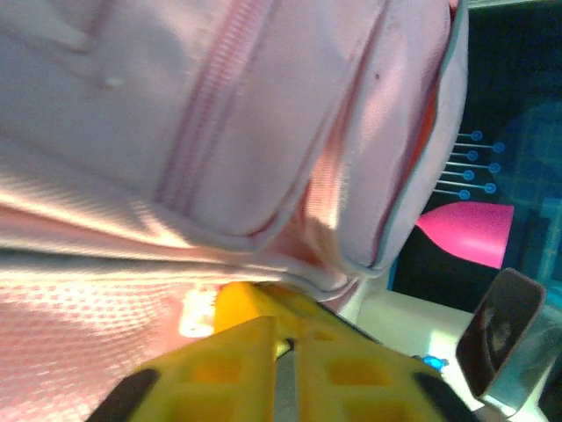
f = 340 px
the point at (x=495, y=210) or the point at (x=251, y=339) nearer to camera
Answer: Closer: the point at (x=251, y=339)
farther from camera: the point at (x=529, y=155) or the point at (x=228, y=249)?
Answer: Looks like the point at (x=529, y=155).
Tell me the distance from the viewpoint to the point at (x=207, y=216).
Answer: That's 89 mm.
